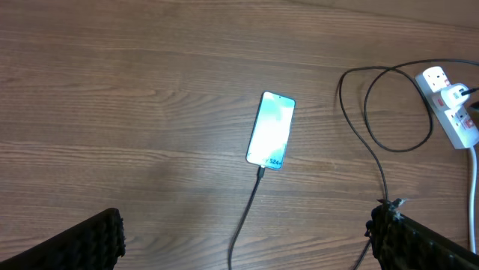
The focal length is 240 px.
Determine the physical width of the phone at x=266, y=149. 0.074 meters
